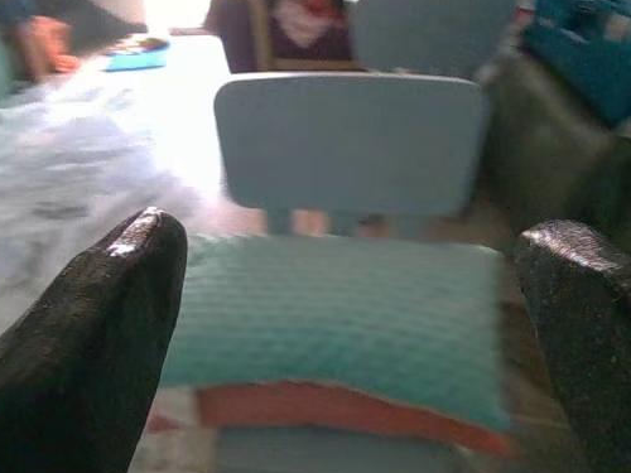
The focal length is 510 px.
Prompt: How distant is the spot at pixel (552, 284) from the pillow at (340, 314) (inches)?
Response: 19.2

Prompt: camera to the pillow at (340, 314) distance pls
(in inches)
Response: 22.5

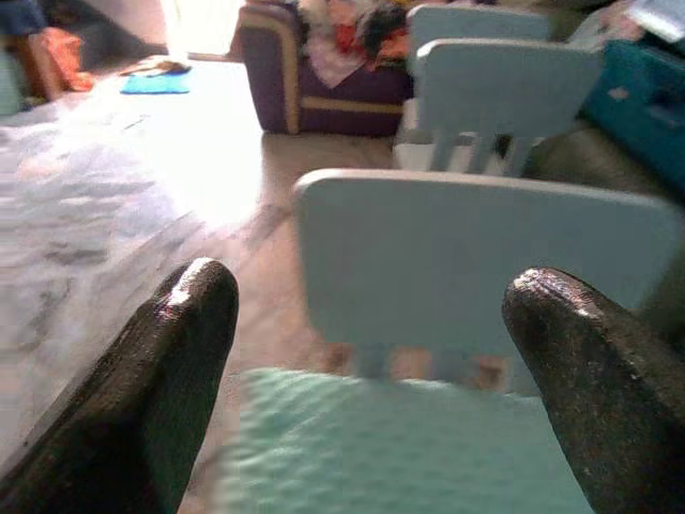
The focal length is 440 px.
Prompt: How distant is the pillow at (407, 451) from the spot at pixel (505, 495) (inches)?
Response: 3.4

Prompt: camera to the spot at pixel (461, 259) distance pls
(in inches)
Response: 16.9

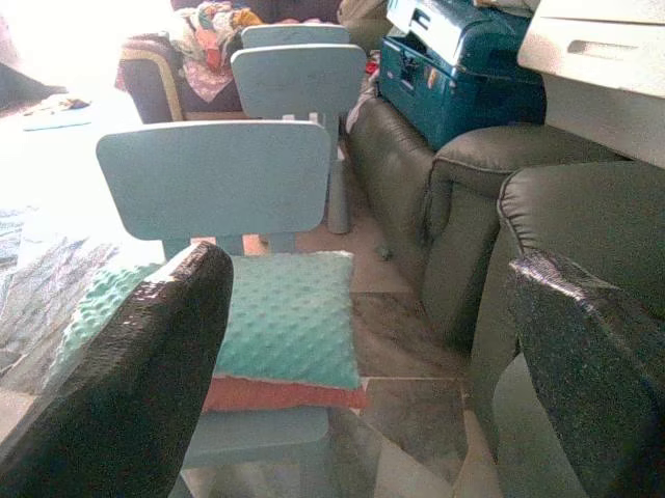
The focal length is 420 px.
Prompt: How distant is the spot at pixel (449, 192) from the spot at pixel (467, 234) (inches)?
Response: 4.0

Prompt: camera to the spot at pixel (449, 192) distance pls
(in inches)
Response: 34.9

